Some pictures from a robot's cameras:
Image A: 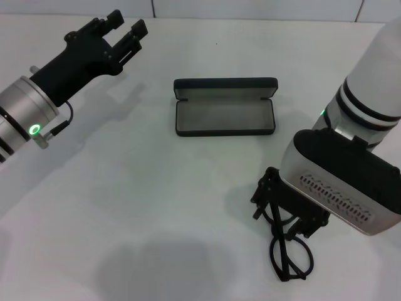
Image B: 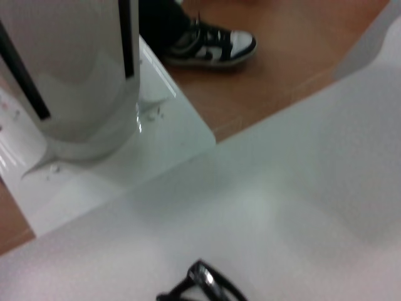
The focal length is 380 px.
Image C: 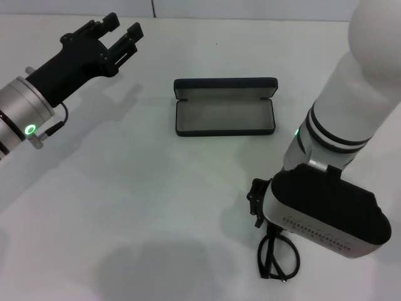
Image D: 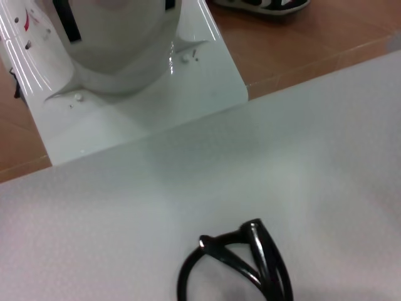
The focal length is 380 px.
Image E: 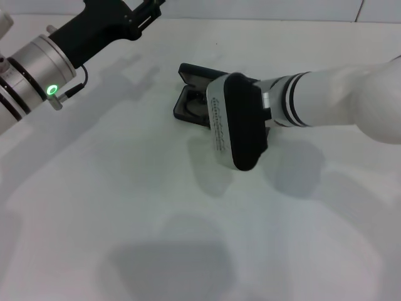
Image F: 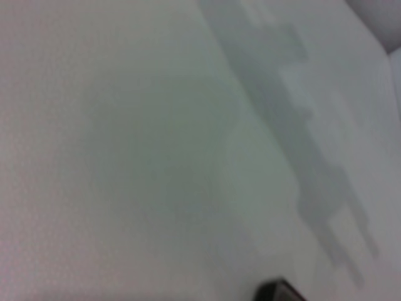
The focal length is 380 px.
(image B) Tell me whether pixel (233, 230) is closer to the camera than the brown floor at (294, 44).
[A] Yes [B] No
[A] Yes
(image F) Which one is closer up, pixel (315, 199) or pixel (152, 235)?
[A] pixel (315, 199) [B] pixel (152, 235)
[B] pixel (152, 235)
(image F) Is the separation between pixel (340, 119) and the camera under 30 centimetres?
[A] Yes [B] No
[B] No
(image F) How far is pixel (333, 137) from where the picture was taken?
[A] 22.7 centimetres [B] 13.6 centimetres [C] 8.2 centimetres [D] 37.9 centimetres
[D] 37.9 centimetres
